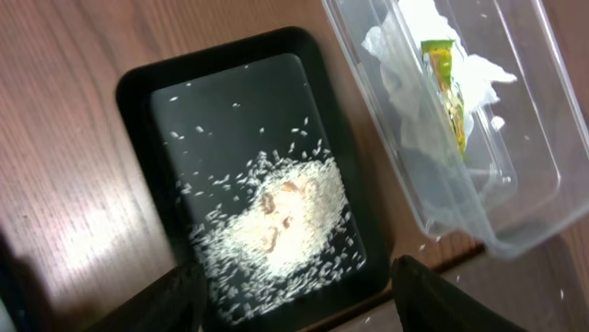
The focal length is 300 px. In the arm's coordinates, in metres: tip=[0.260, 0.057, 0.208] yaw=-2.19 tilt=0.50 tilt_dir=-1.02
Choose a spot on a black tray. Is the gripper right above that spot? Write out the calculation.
Black tray: pixel (138, 101)
Going straight down, the gripper lands at: (251, 199)
Error right in the image ≈ -0.106 m
Error up in the image ≈ 0.094 m
Image right, in the arm's axes = (cos(yaw), sin(yaw)) = (cos(-2.19), sin(-2.19)) = (-0.580, -0.814)
Image up, in the arm's axes = (-sin(yaw), cos(yaw)) = (0.814, -0.580)
Move = error right × image right + error up × image up = -0.106 × (-0.580, -0.814) + 0.094 × (0.814, -0.580) = (0.138, 0.032) m
Goal = tip + move = (0.260, 0.057) + (0.138, 0.032) = (0.398, 0.089) m
Length of the move = √(0.138² + 0.032²) = 0.142 m
Lined up (within 0.02 m)? 0.142 ≥ 0.02, so no
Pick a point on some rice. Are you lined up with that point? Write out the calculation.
Rice: pixel (286, 217)
Going straight down, the gripper lands at: (251, 199)
Error right in the image ≈ 0.035 m
Error up in the image ≈ -0.017 m
Image right, in the arm's axes = (cos(yaw), sin(yaw)) = (cos(-2.19), sin(-2.19)) = (-0.580, -0.814)
Image up, in the arm's axes = (-sin(yaw), cos(yaw)) = (0.814, -0.580)
Move = error right × image right + error up × image up = 0.035 × (-0.580, -0.814) + (-0.017) × (0.814, -0.580) = (-0.034, -0.019) m
Goal = tip + move = (0.260, 0.057) + (-0.034, -0.019) = (0.226, 0.038) m
Length of the move = √((-0.034)² + (-0.019)²) = 0.039 m
Lined up (within 0.02 m)? 0.039 ≥ 0.02, so no
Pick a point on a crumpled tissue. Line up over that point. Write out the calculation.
Crumpled tissue: pixel (404, 101)
Going straight down, the gripper lands at: (251, 199)
Error right in the image ≈ 0.140 m
Error up in the image ≈ 0.097 m
Image right, in the arm's axes = (cos(yaw), sin(yaw)) = (cos(-2.19), sin(-2.19)) = (-0.580, -0.814)
Image up, in the arm's axes = (-sin(yaw), cos(yaw)) = (0.814, -0.580)
Move = error right × image right + error up × image up = 0.140 × (-0.580, -0.814) + 0.097 × (0.814, -0.580) = (-0.002, -0.170) m
Goal = tip + move = (0.260, 0.057) + (-0.002, -0.170) = (0.258, -0.113) m
Length of the move = √((-0.002)² + (-0.170)²) = 0.170 m
Lined up before moving (within 0.02 m)? 0.170 ≥ 0.02, so no
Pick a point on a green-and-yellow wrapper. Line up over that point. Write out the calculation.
Green-and-yellow wrapper: pixel (444, 83)
Going straight down, the gripper lands at: (251, 199)
Error right in the image ≈ 0.206 m
Error up in the image ≈ 0.127 m
Image right, in the arm's axes = (cos(yaw), sin(yaw)) = (cos(-2.19), sin(-2.19)) = (-0.580, -0.814)
Image up, in the arm's axes = (-sin(yaw), cos(yaw)) = (0.814, -0.580)
Move = error right × image right + error up × image up = 0.206 × (-0.580, -0.814) + 0.127 × (0.814, -0.580) = (-0.016, -0.241) m
Goal = tip + move = (0.260, 0.057) + (-0.016, -0.241) = (0.244, -0.184) m
Length of the move = √((-0.016)² + (-0.241)²) = 0.242 m
Lined up before moving (within 0.02 m)? 0.242 ≥ 0.02, so no
